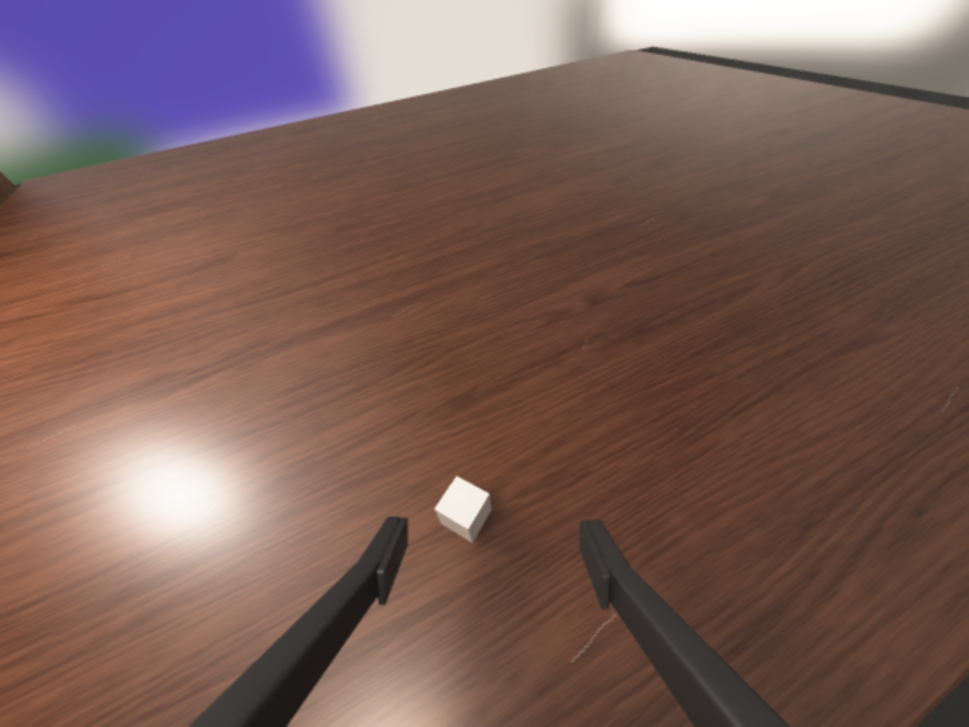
[request] Work out how far left or right the block is from the claw.
[reply] left: 1.6 centimetres
[request] How far from the tips of my gripper is pixel <556, 349>?
[reply] 20.1 centimetres
[request] Compare pixel <968, 317> and pixel <121, 673>: which is nearer the fingertips?
[reply] pixel <121, 673>
[request] how far ahead along the gripper direction is the block
[reply] 6.6 centimetres
